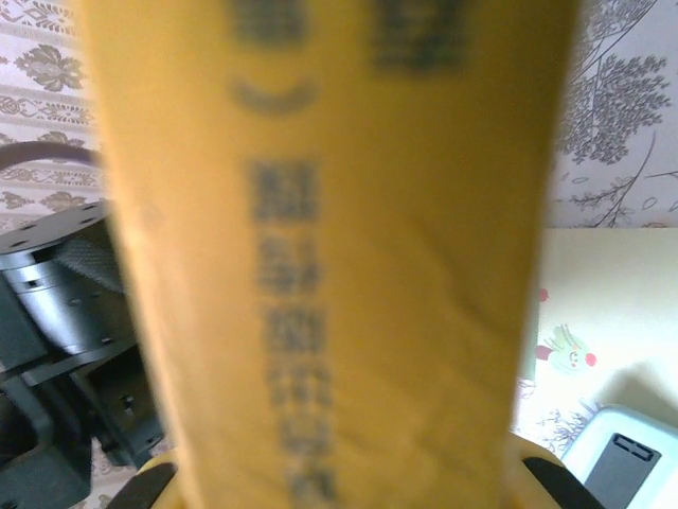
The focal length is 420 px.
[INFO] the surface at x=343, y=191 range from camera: 48 millimeters.
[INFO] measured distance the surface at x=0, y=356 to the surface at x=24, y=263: 46 millimeters.
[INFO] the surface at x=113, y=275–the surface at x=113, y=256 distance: 8 millimeters.
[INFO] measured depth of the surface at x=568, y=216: 244 millimeters.
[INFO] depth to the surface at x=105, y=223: 174 millimeters.
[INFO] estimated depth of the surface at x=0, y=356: 172 millimeters.
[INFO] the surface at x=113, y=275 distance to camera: 174 millimeters.
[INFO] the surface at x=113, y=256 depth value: 172 millimeters.
